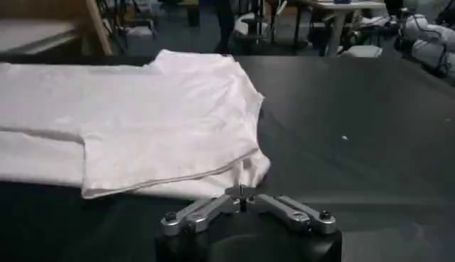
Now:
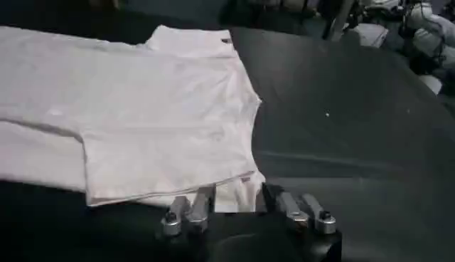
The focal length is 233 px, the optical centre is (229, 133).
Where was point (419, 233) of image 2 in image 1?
out of view
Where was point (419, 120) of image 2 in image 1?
out of view
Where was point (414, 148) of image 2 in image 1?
out of view
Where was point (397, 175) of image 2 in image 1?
out of view
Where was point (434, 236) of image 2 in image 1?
out of view
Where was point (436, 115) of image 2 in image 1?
out of view
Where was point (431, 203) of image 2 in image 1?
out of view
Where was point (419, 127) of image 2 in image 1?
out of view
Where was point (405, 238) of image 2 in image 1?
out of view
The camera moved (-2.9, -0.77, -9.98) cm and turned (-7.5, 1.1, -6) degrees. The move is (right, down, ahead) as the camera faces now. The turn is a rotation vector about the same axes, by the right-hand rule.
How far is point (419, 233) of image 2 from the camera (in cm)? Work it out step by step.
Same point in image 1: out of view, so can't triangulate
Estimated depth ≈ 24.7 cm
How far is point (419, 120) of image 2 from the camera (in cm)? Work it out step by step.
Same point in image 1: out of view, so can't triangulate
Estimated depth ≈ 40.1 cm
